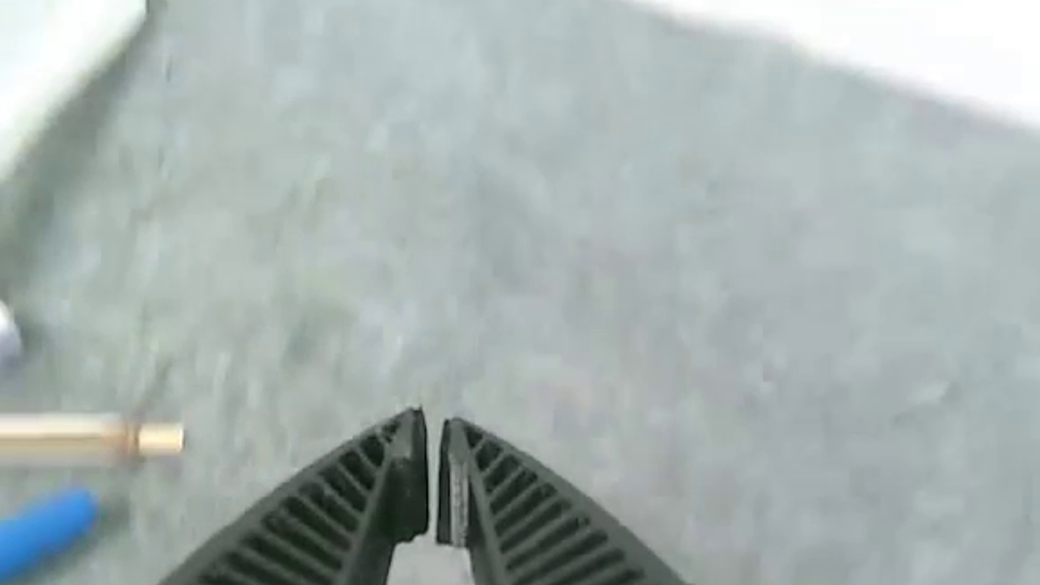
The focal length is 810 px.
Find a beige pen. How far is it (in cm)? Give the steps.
Position in the image: (42, 440)
Edge pixels: (42, 413), (42, 467)
Size in the image = 467 − 413 = 54 px
Real size ≈ 1.5 cm
Depth = focal length × real size ÷ size in the image = 810 × 1.5 ÷ 54 = 22.5 cm
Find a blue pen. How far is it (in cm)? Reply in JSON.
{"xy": [0, 551], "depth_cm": 19.4}
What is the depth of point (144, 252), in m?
0.259
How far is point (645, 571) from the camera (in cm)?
8.9
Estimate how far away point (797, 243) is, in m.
0.328
